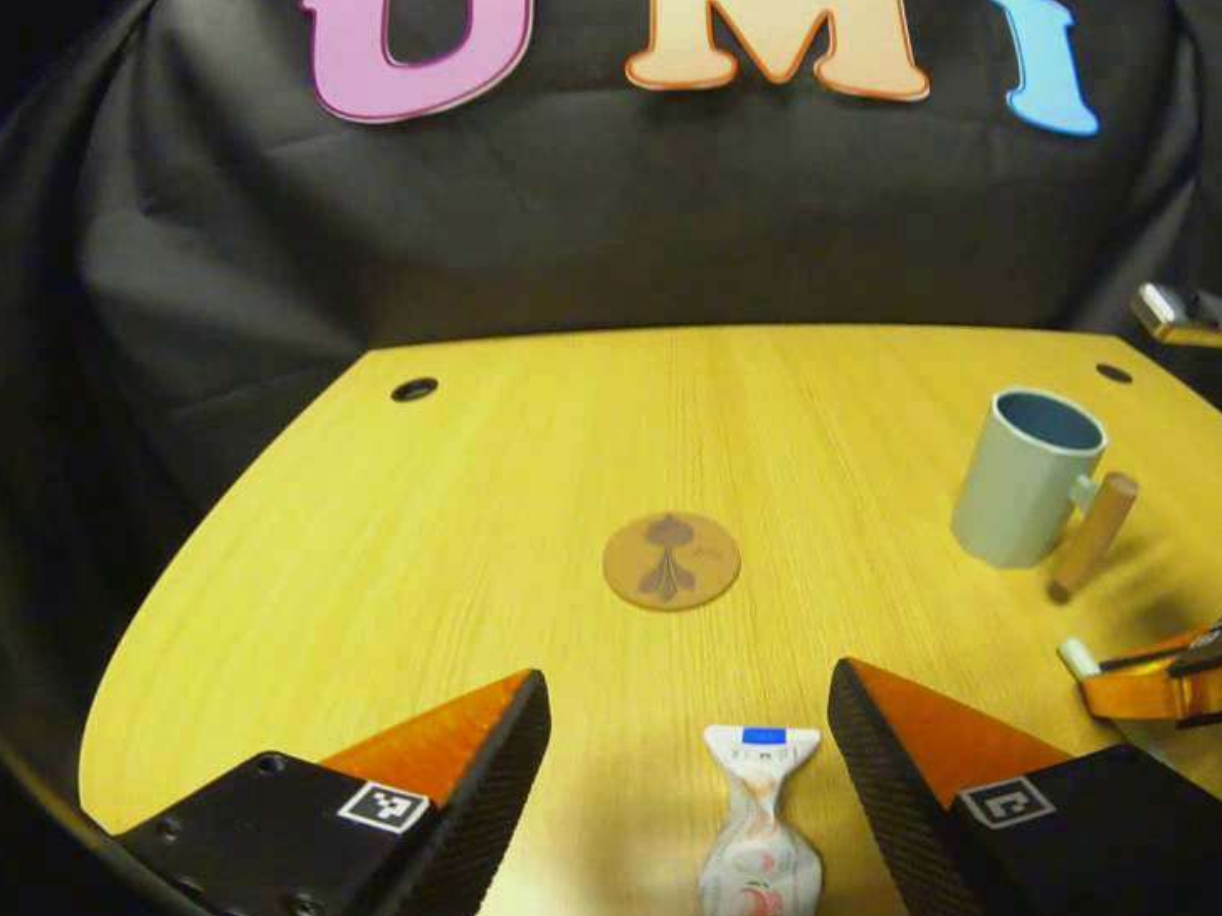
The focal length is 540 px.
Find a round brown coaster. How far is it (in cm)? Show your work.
Position in the image: (671, 557)
Edges: (604, 561), (740, 561)
Size in pixels = 740 - 604 = 136 px
Actual size ~ 8.4 cm
Depth = focal length * actual size / size in pixels = 540 * 8.4 / 136 = 33.4 cm
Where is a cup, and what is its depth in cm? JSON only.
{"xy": [1022, 520], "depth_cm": 28.0}
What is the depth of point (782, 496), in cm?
38.1
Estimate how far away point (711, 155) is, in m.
0.498
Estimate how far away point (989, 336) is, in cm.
66.0
